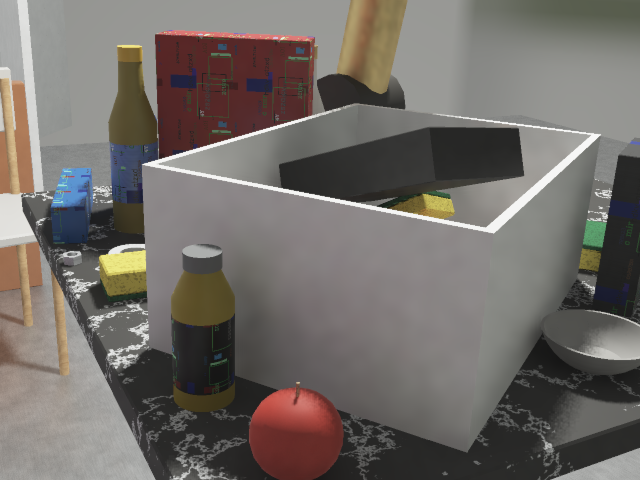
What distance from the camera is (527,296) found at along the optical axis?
0.642 meters

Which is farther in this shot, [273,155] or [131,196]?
[131,196]

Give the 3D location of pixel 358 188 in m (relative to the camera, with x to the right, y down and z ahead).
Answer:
(0.035, -0.047, 0.694)

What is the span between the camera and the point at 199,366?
57.8cm

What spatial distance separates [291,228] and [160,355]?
0.191 metres

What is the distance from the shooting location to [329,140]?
903 millimetres

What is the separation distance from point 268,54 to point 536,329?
0.458 meters

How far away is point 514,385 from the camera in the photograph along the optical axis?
0.649 meters

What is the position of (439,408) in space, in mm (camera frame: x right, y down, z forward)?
(88, 123, 556)

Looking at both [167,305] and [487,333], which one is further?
[167,305]

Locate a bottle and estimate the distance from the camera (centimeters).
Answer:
(130, 141), 93.3 centimeters

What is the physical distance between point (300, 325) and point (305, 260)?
5.6cm

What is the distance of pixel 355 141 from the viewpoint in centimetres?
96.7

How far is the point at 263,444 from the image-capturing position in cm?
49.3

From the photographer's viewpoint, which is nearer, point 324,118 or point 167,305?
point 167,305

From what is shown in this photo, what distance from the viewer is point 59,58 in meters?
5.351

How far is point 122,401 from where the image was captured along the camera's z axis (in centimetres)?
63.0

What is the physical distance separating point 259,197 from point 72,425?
1643 millimetres
